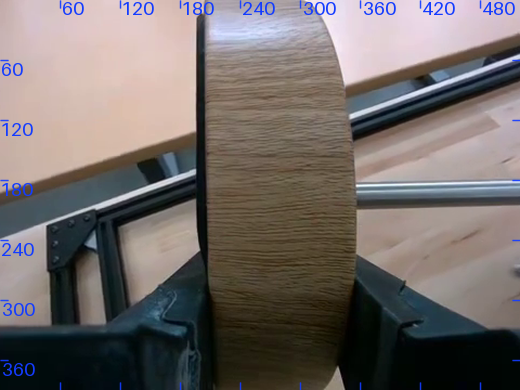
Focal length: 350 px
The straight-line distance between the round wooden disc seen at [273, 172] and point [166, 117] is 0.49 m.
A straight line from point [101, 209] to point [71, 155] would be 0.16 m long.
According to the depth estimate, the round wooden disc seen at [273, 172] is 0.08 m from the camera.
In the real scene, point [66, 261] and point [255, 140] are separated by 0.37 m, point to point.
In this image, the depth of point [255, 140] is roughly 0.08 m.
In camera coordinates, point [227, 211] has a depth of 0.08 m.
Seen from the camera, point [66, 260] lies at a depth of 0.37 m.
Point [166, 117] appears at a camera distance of 0.53 m.
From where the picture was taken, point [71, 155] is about 0.51 m away.
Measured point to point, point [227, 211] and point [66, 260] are 0.36 m apart.
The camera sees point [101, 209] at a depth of 0.41 m.
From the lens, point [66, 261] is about 0.37 m away.
